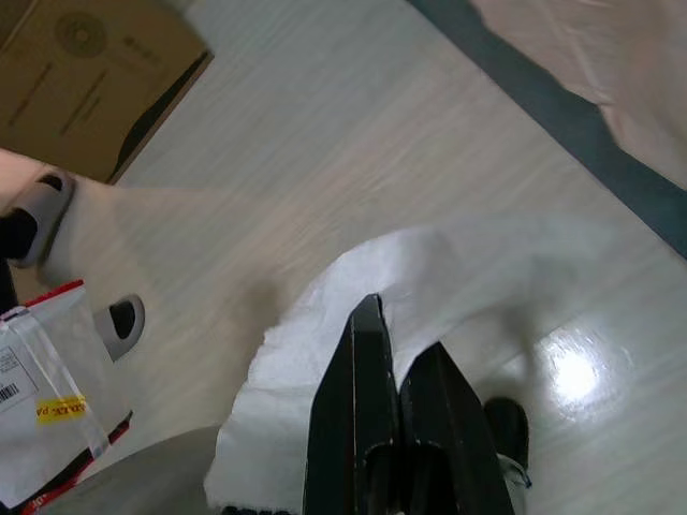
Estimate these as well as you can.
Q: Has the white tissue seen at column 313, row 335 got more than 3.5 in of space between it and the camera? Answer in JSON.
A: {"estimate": true}
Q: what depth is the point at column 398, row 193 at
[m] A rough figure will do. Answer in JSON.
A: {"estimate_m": 0.73}
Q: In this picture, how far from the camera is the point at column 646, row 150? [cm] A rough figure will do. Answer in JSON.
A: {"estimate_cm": 44}
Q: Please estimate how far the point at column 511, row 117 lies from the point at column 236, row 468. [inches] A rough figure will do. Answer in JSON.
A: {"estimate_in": 27}
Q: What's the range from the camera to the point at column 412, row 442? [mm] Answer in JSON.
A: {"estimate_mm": 67}
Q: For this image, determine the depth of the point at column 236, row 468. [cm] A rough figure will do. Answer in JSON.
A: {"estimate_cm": 9}
